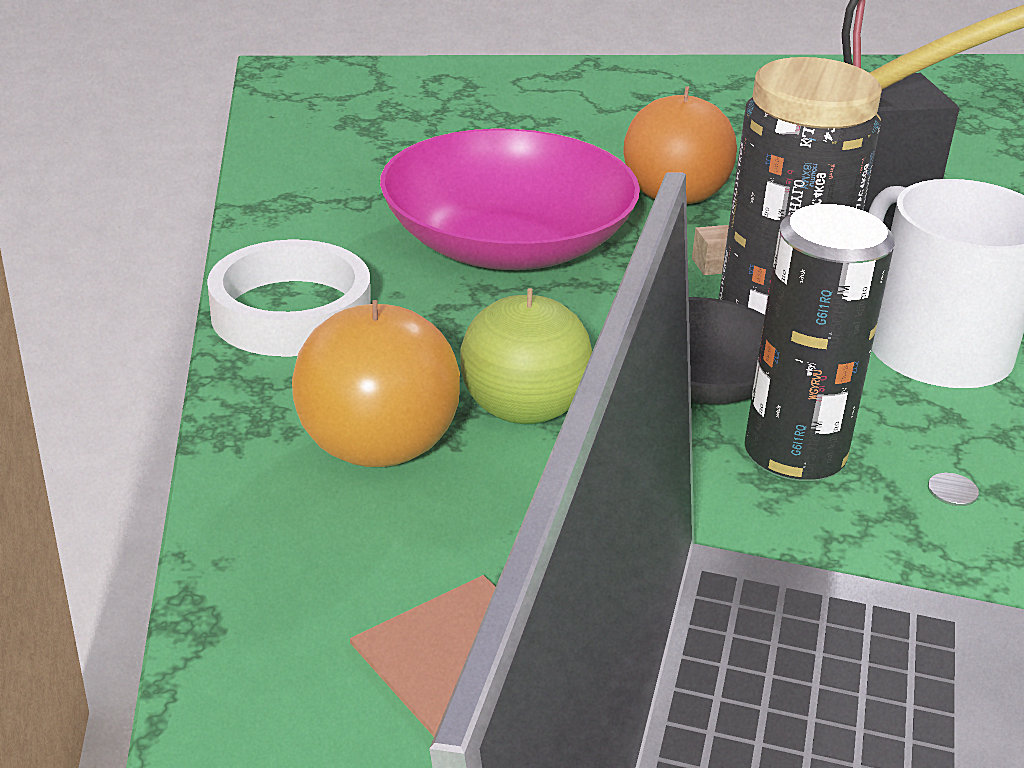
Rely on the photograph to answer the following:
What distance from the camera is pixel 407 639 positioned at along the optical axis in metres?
0.596

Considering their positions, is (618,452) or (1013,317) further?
(1013,317)

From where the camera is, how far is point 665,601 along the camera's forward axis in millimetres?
566

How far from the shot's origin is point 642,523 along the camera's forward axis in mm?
499

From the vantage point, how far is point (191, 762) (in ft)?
1.773

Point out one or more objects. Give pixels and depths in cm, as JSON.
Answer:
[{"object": "can", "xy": [817, 340], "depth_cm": 65.1}, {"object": "bowl", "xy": [509, 196], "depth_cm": 94.1}]

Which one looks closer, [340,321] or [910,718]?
[910,718]

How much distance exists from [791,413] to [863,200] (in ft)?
0.527

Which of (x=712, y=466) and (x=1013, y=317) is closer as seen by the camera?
(x=712, y=466)

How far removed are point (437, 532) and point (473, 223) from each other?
12.16 inches

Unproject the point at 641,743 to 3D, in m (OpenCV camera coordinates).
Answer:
(0.049, 0.137, 0.530)

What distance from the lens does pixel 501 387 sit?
700mm

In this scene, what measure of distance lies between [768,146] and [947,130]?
0.180 metres

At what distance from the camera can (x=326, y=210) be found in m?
0.929

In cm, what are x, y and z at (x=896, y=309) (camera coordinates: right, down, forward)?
(21.6, -4.2, 77.8)

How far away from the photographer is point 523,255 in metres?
0.822

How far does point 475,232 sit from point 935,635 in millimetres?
423

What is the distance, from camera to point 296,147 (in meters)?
1.009
